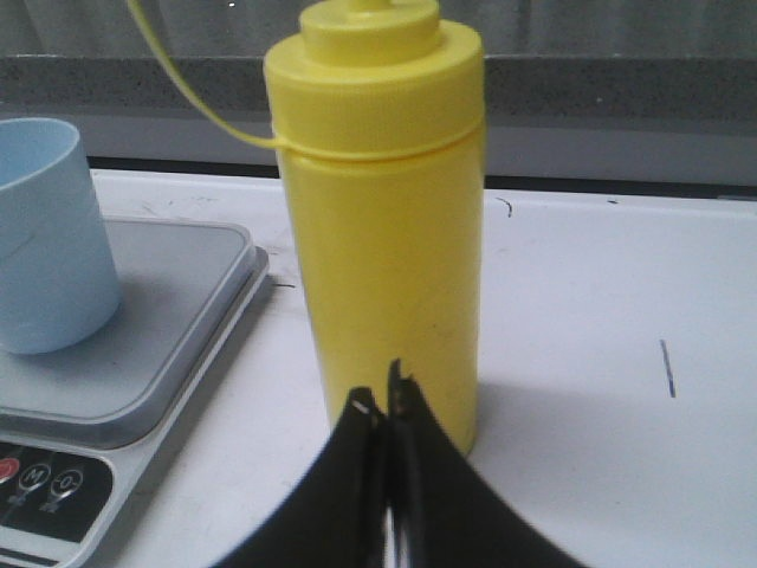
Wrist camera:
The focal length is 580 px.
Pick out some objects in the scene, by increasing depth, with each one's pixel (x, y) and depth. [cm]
yellow squeeze bottle: [377, 107], 14.3 cm
digital kitchen scale: [81, 424], 22.9 cm
light blue cup: [59, 284], 23.7 cm

